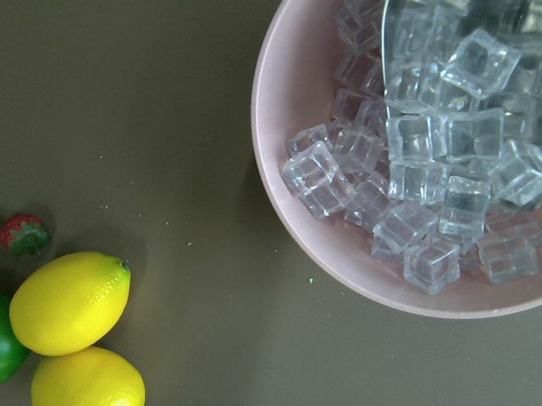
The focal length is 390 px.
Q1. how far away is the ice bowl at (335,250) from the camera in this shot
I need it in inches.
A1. The depth is 8.8 in.

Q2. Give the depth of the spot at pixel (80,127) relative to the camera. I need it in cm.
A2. Maybe 31.0 cm.

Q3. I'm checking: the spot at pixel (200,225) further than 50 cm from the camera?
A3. no

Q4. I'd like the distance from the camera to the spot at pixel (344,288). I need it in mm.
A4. I'd say 299 mm.

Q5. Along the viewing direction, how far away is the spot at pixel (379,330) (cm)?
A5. It's 29.9 cm away.

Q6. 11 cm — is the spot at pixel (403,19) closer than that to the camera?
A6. no

